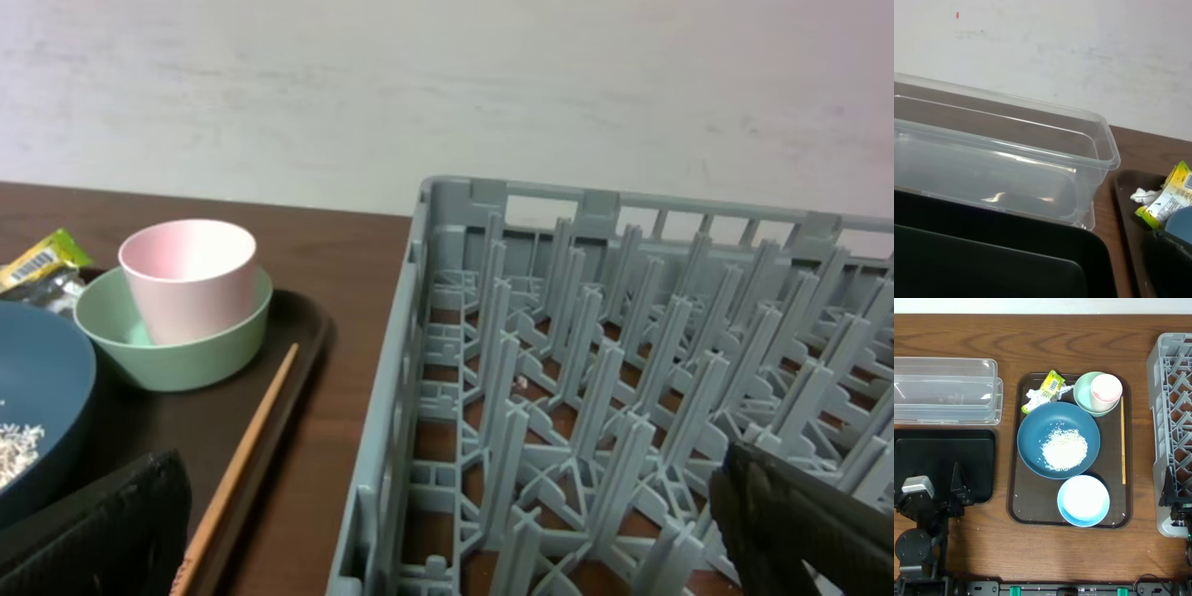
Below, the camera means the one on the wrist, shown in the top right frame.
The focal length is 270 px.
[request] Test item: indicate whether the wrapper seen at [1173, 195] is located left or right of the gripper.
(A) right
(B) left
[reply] A
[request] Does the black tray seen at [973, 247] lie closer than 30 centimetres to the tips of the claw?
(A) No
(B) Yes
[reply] B
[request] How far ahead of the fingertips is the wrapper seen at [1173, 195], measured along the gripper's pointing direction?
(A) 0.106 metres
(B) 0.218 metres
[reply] B
